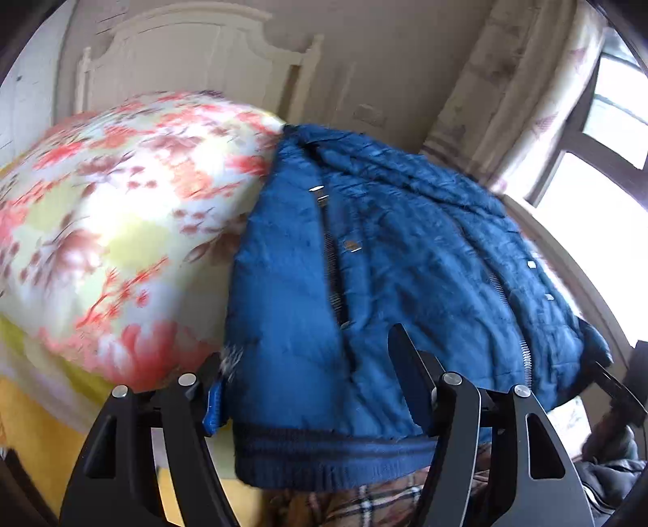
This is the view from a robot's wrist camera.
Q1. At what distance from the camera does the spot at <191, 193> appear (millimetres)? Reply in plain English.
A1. The z-distance from the camera to the spot at <191, 193> is 195 millimetres.

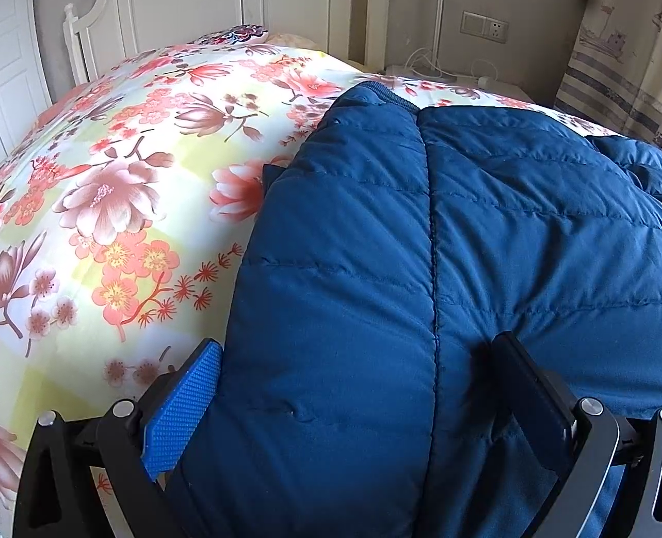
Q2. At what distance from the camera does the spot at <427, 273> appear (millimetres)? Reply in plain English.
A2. The z-distance from the camera to the spot at <427, 273> is 116 millimetres.

